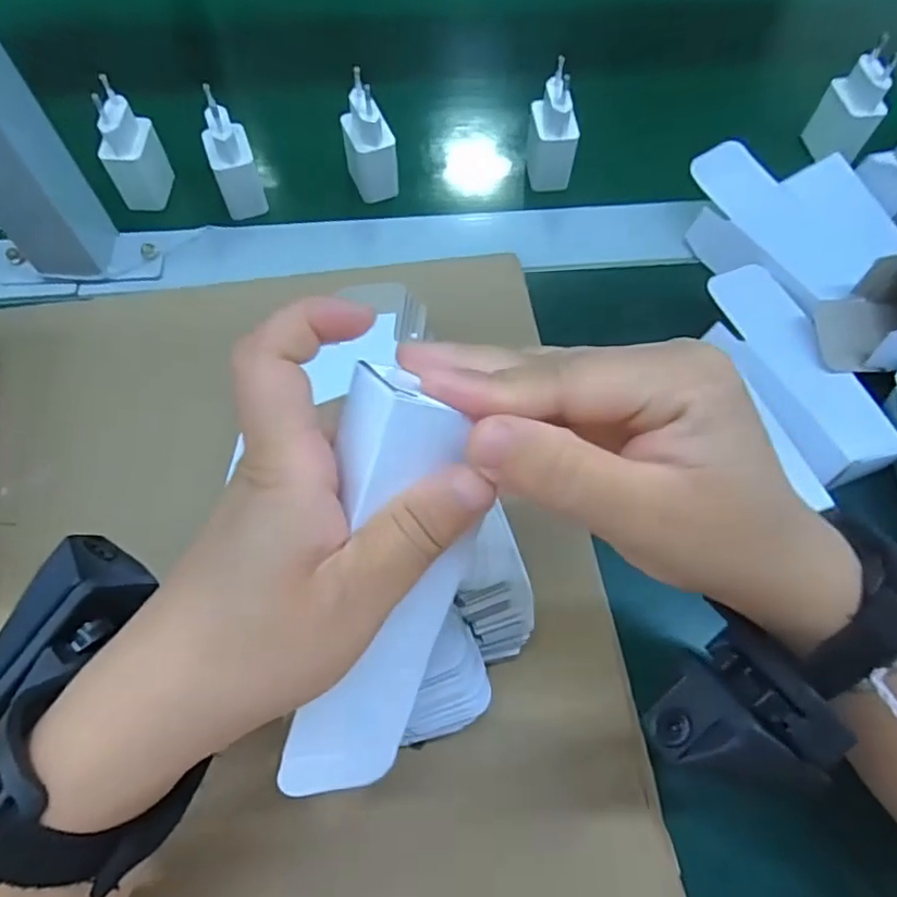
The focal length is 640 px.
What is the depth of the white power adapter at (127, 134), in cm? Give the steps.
Opposite edges: (99, 73), (164, 210)
True size ~ 10.1 cm
Size in the image = sqrt((164 - 99)**2 + (210 - 73)**2) = 152 px
Distance from the camera = focal length * true size / size in the image = 640 * 10.1 / 152 = 42.5 cm
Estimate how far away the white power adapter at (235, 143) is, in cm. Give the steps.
Opposite edges: (204, 83), (251, 218)
True size ~ 9.5 cm
Size in the image = sqrt((251 - 204)**2 + (218 - 83)**2) = 143 px
Distance from the camera = focal length * true size / size in the image = 640 * 9.5 / 143 = 42.5 cm
